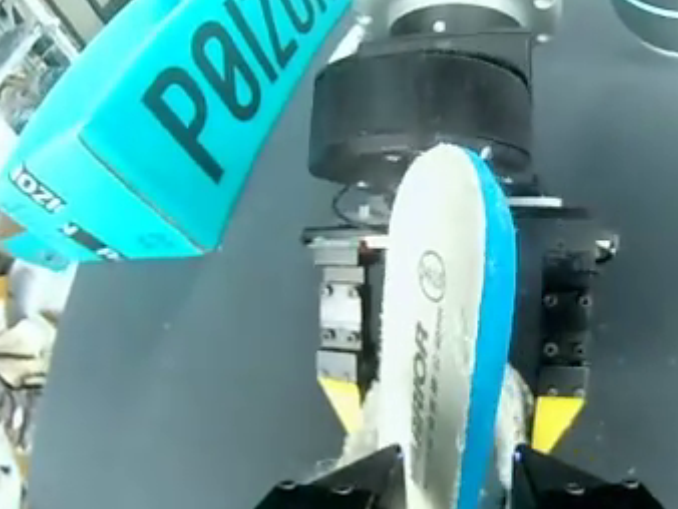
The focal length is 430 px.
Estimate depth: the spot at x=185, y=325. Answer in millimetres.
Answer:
Roughly 313 mm
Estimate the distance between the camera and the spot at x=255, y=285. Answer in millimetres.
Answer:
Roughly 299 mm
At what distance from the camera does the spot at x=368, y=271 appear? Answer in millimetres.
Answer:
Roughly 195 mm
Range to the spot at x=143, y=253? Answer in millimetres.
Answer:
Roughly 367 mm
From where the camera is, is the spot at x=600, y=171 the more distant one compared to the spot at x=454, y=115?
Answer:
Yes
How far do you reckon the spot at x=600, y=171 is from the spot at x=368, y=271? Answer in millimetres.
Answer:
Roughly 168 mm
